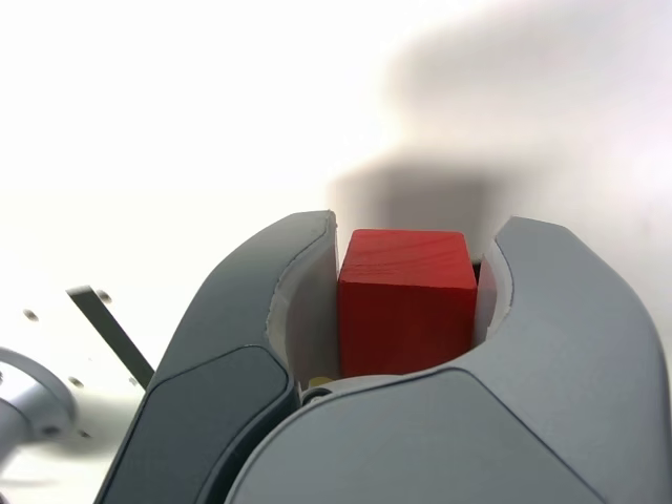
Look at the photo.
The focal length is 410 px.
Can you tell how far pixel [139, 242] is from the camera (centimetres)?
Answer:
About 24.1 centimetres.
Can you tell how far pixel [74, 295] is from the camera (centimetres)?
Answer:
Roughly 26.9 centimetres.
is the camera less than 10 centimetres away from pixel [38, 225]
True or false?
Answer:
False.
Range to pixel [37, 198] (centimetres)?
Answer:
I'd estimate 23.3 centimetres.
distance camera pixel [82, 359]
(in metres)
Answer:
About 0.301 metres.
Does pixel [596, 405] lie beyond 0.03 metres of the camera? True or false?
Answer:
True.
